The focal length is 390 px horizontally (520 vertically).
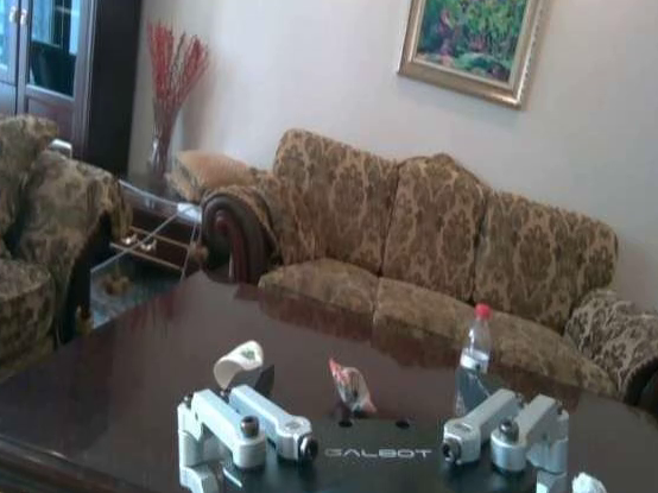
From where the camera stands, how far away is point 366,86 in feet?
8.401

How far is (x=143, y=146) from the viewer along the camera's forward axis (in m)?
2.855

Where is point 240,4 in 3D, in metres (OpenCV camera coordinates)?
(-0.595, -1.229, 2.640)

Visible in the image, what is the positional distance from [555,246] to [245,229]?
5.596 ft

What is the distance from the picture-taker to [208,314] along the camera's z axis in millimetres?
1067

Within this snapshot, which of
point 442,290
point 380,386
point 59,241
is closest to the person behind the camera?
point 380,386

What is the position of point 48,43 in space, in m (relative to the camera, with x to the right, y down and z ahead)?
(-1.760, -0.956, 2.498)

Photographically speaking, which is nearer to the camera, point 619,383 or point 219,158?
point 619,383

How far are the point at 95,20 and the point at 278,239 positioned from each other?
5.250 feet

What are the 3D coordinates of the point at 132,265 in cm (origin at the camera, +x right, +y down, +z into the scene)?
(-104.4, 7.5, 210.3)

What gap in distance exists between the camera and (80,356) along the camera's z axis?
73.2 cm

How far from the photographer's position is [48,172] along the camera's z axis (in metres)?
1.340

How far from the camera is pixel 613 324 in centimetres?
179.9

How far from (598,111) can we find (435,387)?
214.4cm

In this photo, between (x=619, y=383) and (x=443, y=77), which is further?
(x=443, y=77)

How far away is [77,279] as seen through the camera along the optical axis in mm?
1333

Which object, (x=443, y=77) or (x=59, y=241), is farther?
(x=443, y=77)

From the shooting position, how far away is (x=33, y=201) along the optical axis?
1310 millimetres

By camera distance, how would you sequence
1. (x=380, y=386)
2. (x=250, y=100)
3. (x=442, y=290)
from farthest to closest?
1. (x=250, y=100)
2. (x=442, y=290)
3. (x=380, y=386)

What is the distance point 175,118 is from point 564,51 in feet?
8.300

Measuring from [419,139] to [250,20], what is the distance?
50.93 inches

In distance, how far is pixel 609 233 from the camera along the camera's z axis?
83.78 inches

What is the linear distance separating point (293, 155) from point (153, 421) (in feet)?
5.995
